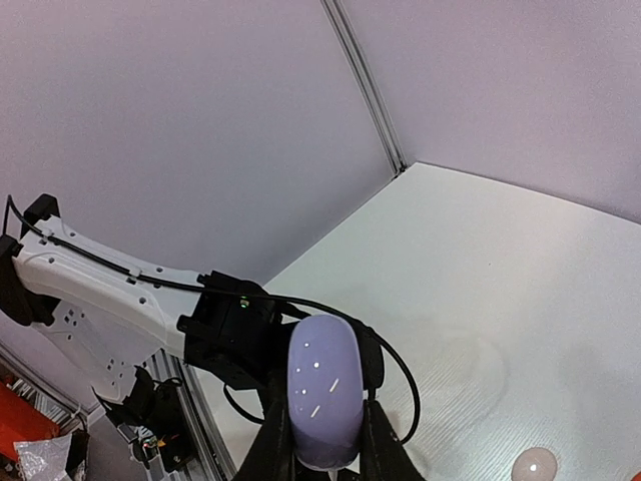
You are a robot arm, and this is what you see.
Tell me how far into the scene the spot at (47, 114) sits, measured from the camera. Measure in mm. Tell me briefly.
From where the picture was taken, the spot at (47, 114) is about 437mm away.

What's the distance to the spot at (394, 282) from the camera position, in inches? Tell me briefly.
Measured from the camera, the spot at (394, 282) is 22.2in away.

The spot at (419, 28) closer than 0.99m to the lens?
yes

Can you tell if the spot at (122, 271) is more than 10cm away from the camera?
yes

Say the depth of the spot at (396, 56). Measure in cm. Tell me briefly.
The spot at (396, 56) is at a depth of 63.4cm.

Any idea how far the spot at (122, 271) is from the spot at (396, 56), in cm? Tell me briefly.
The direct distance between the spot at (122, 271) and the spot at (396, 56) works out to 64.5cm.

